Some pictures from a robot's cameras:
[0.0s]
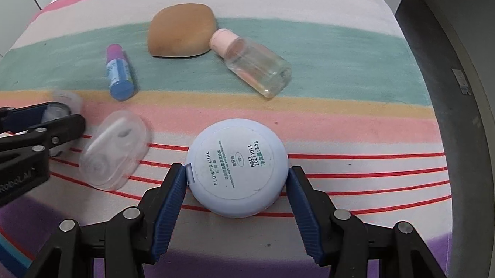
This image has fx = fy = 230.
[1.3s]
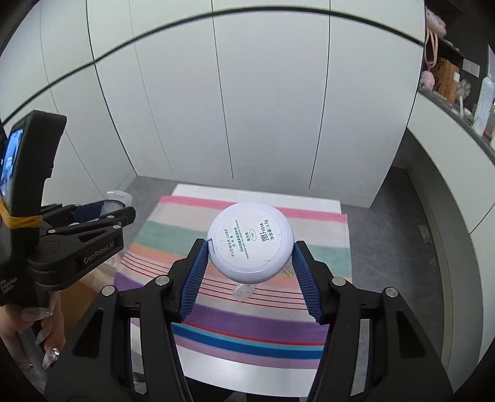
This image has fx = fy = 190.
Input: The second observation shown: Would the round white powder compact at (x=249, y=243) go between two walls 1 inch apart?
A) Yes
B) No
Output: B) No
